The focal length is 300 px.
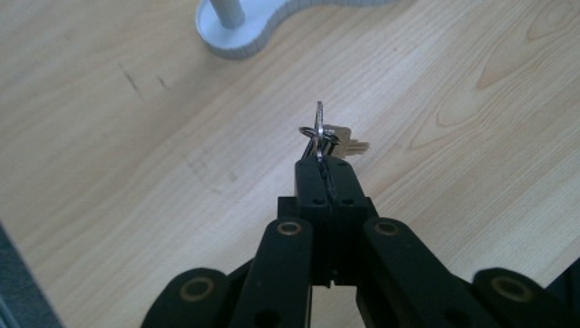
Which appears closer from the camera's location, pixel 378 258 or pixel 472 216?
pixel 378 258

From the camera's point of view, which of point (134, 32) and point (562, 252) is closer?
point (562, 252)

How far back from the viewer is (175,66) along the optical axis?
244mm

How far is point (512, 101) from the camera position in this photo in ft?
0.718

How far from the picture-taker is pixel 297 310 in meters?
0.051

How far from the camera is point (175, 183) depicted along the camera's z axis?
0.748 ft

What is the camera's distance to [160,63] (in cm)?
24.6

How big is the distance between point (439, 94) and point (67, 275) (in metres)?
0.313

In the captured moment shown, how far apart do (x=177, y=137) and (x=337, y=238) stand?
186mm

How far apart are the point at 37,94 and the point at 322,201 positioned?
0.934ft

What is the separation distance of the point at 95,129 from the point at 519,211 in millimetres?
327

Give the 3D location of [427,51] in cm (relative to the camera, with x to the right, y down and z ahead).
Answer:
(10.7, -8.8, 23.0)

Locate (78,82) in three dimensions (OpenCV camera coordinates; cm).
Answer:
(-17.9, -6.9, 24.8)

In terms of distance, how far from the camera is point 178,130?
235mm

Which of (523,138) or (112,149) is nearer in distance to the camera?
(523,138)

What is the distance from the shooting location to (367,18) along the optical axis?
239mm

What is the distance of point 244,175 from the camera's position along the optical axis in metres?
0.225
